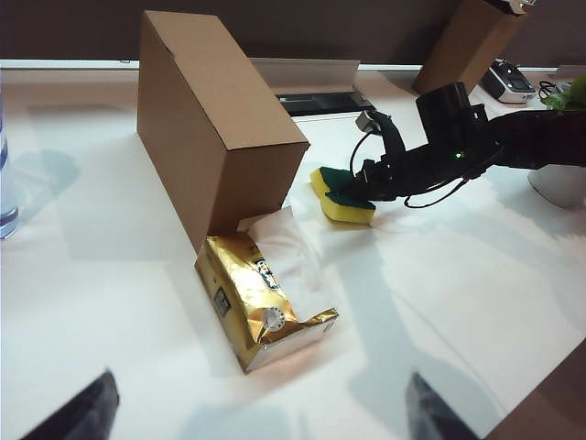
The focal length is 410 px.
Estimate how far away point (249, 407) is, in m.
0.399
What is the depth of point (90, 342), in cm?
38.8
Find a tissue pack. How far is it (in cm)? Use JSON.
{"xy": [263, 329], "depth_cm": 39.3}
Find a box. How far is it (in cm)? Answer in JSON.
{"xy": [224, 146], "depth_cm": 36.8}
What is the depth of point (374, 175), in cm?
57.8
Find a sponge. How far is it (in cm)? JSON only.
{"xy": [339, 206], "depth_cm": 59.0}
